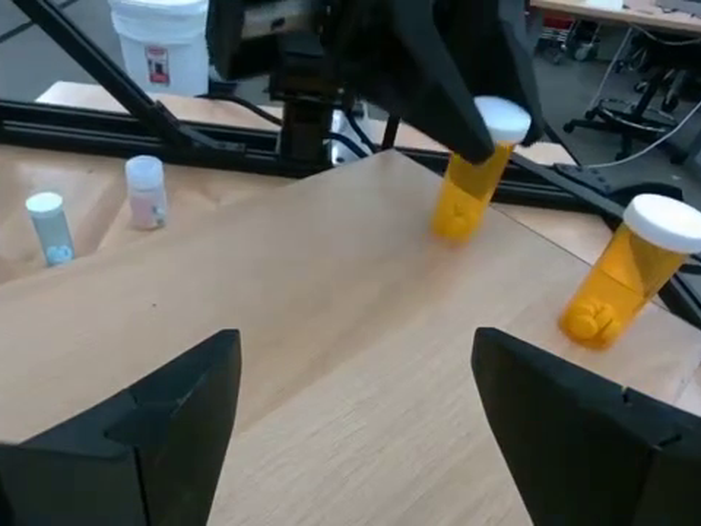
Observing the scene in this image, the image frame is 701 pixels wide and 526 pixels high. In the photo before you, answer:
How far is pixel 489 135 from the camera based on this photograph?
189mm

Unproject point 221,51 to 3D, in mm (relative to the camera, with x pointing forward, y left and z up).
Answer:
(177, 50, 81)

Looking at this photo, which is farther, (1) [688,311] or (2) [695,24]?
(2) [695,24]

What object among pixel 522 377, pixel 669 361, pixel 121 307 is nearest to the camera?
pixel 522 377

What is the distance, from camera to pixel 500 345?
9.6cm

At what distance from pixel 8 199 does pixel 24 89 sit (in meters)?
2.265

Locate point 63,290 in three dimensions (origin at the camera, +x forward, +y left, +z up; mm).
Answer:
(175, 112, -11)

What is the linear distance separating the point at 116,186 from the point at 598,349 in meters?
0.456

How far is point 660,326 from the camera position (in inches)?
8.70

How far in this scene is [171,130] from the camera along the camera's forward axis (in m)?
0.498

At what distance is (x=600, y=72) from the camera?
3913mm

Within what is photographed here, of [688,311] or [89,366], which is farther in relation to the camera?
[688,311]

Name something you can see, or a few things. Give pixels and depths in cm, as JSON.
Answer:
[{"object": "bottle", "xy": [470, 178], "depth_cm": 22.3}]

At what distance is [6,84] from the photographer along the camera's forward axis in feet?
7.133

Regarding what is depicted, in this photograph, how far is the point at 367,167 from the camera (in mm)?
286

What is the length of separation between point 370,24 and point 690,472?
172 mm

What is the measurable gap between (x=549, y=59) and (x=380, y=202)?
14.585ft

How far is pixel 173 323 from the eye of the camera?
17.3 cm
